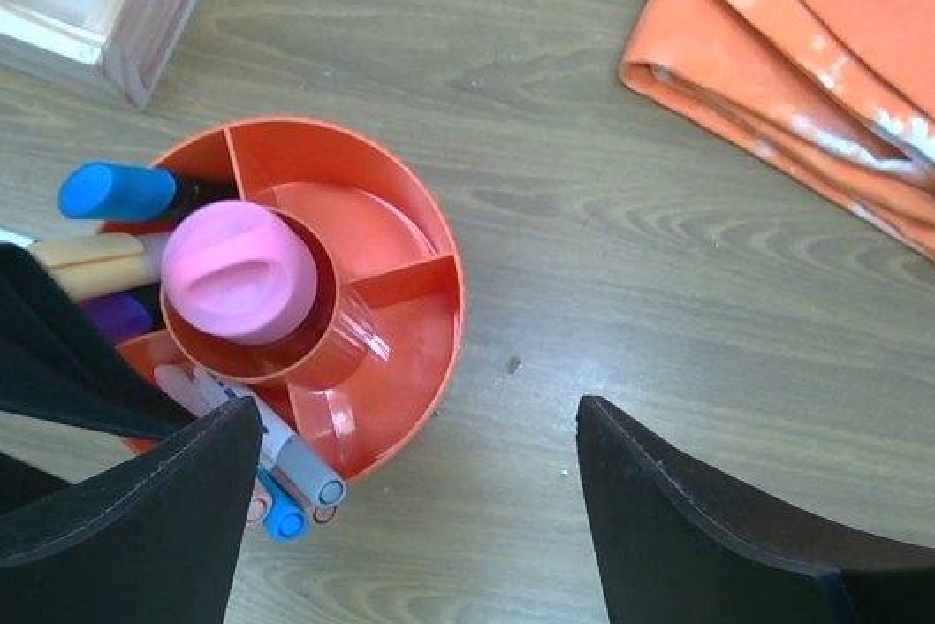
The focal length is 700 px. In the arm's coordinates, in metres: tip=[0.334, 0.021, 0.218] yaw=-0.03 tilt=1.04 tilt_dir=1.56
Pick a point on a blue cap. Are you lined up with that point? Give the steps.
Blue cap: at (103, 190)
Where the gripper would land if it went straight down: (441, 430)
Gap right in the picture ≈ -0.108 m
Gap up in the picture ≈ 0.078 m
Picture right, in the arm's axes = (cos(yaw), sin(yaw)) = (cos(-0.03), sin(-0.03)) = (1.000, -0.030)
Picture up, in the arm's axes = (-sin(yaw), cos(yaw)) = (0.030, 1.000)
Move = gap right · picture right + gap up · picture up = -0.108 · (1.000, -0.030) + 0.078 · (0.030, 1.000) = (-0.106, 0.081) m
Target = tip + move = (0.334, 0.021) + (-0.106, 0.081) = (0.228, 0.102) m
Length of the move = √((-0.106)² + 0.081²) = 0.133 m
Lined up (within 0.02 m)? 0.133 ≥ 0.02, so no
